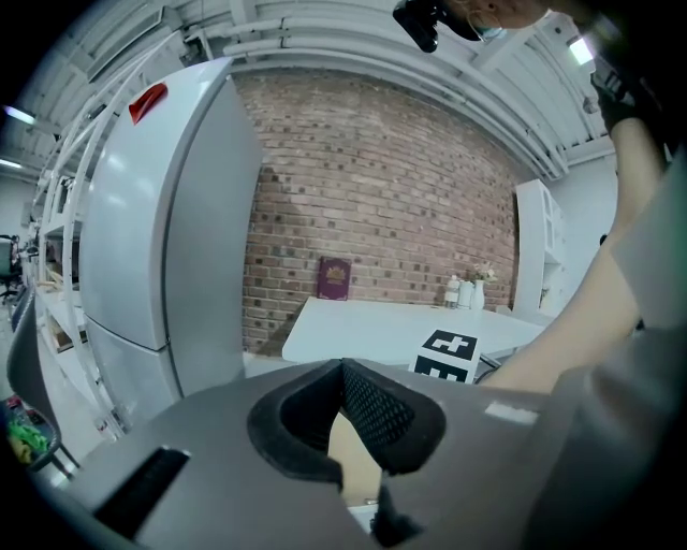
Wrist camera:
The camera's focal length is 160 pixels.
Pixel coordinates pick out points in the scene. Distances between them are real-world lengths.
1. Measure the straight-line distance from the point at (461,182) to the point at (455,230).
15.8 inches
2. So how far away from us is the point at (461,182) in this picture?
37.6 inches
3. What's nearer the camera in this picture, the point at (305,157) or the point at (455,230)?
the point at (305,157)
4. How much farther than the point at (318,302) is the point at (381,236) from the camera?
5.7 inches
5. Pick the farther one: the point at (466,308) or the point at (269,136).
the point at (466,308)
